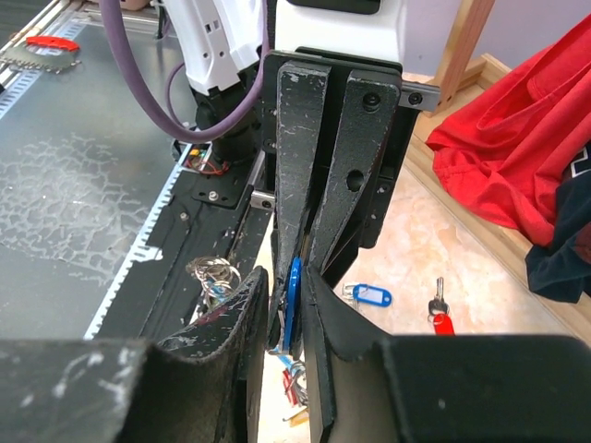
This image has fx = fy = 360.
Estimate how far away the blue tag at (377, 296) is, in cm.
44.1
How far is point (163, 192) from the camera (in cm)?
53.2
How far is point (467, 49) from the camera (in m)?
0.499
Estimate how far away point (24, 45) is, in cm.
70.9
